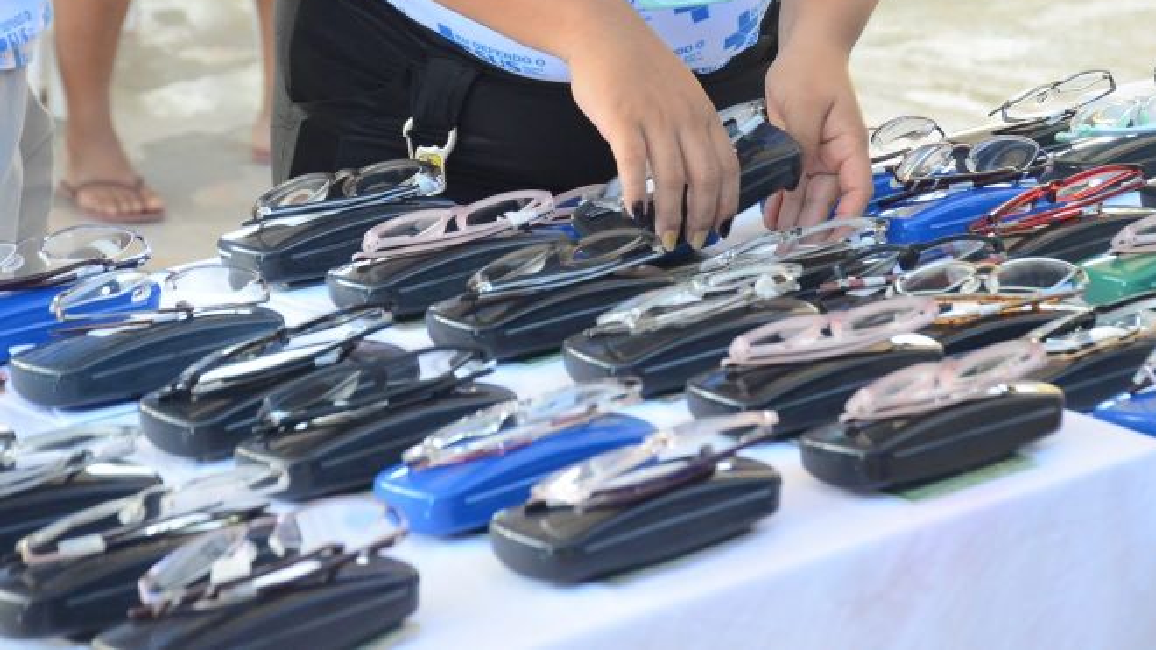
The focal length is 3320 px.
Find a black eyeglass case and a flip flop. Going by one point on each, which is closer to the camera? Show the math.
Black eyeglass case: pixel (638, 524), depth: about 158.2 cm
Flip flop: pixel (109, 184), depth: about 479.2 cm
Depths: 158.2 < 479.2
Closer: black eyeglass case
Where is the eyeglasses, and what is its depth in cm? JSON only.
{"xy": [261, 558], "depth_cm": 154.1}
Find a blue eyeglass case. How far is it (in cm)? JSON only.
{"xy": [494, 475], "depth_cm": 163.6}
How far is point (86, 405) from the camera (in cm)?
182.5
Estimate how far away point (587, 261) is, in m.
1.934
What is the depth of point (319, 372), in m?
1.741
